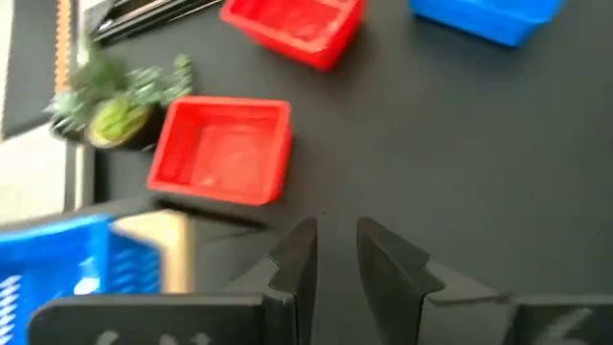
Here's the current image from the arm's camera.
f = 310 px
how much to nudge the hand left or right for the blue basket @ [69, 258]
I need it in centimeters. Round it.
left by 19
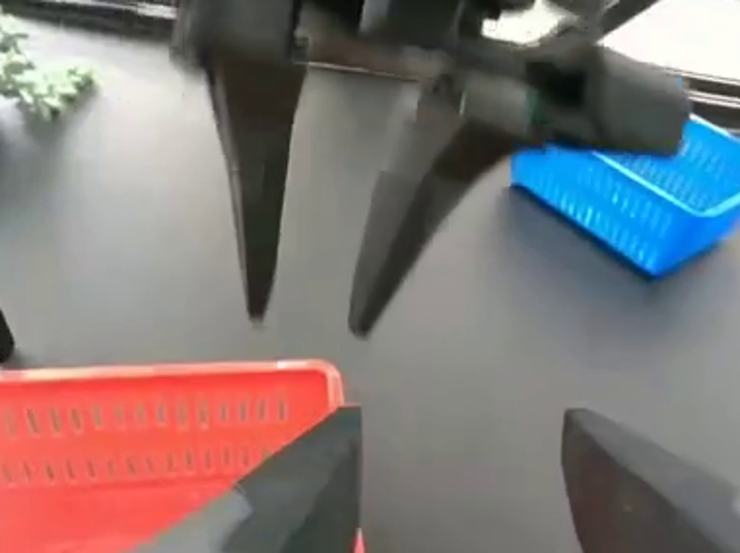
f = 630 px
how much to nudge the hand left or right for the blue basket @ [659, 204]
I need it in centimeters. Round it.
right by 13
